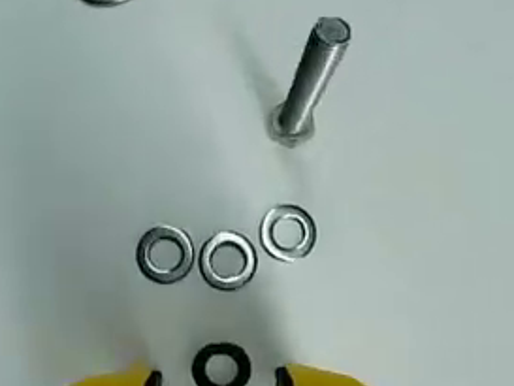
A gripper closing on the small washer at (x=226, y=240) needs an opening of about 2 cm.
